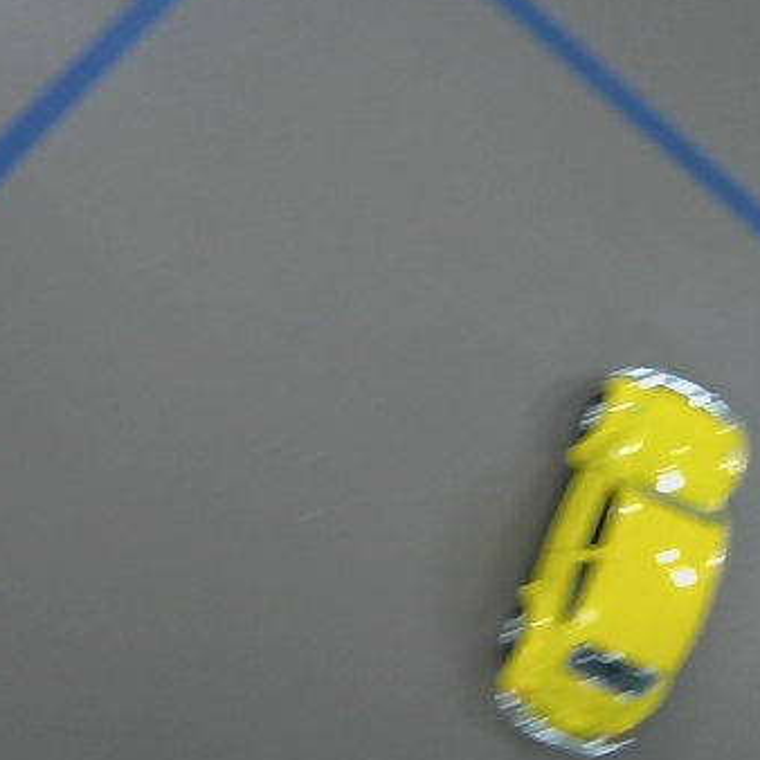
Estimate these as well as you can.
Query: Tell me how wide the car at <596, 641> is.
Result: Roughly 5.3 centimeters.
